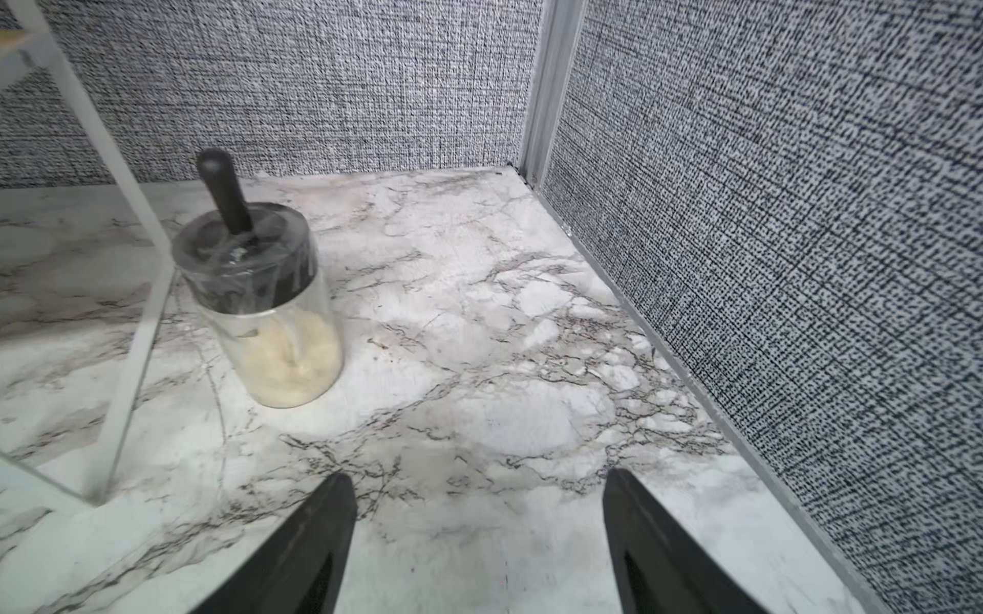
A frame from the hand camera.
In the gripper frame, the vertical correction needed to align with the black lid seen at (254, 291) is 1.6 centimetres up.
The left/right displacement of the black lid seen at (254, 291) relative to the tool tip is 11.1 centimetres to the left.
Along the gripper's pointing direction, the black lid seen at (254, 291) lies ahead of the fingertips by 8.8 centimetres.
